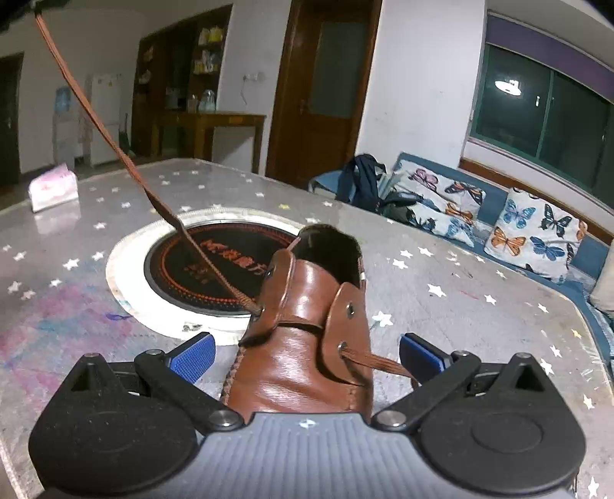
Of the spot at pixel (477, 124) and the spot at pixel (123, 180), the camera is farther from the spot at pixel (477, 124).
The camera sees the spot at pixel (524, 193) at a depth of 133cm.
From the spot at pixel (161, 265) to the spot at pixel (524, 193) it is 187cm.
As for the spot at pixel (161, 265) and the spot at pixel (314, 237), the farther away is the spot at pixel (161, 265).
